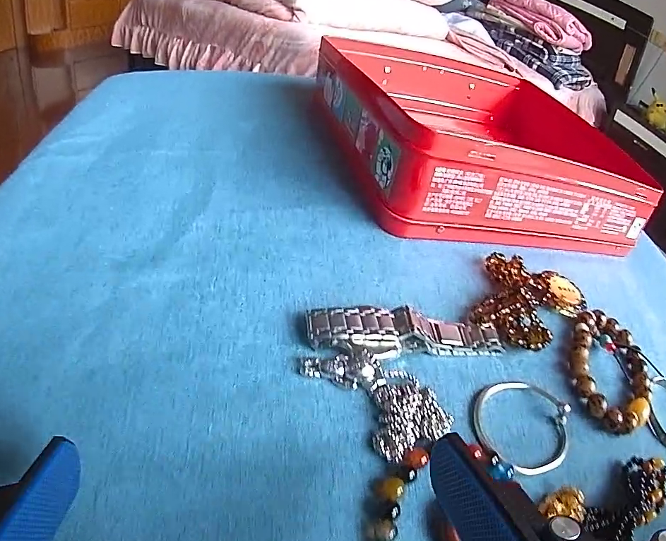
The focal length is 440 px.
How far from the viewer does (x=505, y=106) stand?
0.451 m

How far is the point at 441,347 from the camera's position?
0.188m

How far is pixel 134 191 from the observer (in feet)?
0.786

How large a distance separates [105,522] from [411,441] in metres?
0.110

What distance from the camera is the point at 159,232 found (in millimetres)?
214

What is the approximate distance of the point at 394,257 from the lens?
23.4 centimetres

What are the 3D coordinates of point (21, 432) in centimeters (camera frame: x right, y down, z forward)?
(-10.9, 5.6, 11.6)

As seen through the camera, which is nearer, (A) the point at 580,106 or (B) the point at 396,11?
(B) the point at 396,11

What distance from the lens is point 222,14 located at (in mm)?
1177

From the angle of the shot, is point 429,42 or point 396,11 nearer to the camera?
point 396,11

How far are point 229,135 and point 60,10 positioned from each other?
131.28 inches

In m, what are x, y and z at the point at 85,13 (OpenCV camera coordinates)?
(-1.671, -1.953, 2.380)

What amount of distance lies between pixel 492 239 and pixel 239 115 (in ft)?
0.738

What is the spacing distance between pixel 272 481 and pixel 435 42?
58.72 inches

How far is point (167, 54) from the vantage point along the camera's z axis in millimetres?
1457

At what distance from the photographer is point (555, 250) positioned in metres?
0.284

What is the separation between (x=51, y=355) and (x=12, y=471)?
0.052 meters

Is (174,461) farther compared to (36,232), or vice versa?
(36,232)

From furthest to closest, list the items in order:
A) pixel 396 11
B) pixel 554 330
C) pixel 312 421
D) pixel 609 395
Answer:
pixel 396 11 → pixel 554 330 → pixel 609 395 → pixel 312 421

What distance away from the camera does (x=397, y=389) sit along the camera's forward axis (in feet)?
0.541

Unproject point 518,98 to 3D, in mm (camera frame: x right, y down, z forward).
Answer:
(218, -198, 440)

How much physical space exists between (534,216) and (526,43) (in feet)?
5.690

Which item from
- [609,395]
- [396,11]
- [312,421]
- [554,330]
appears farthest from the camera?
[396,11]
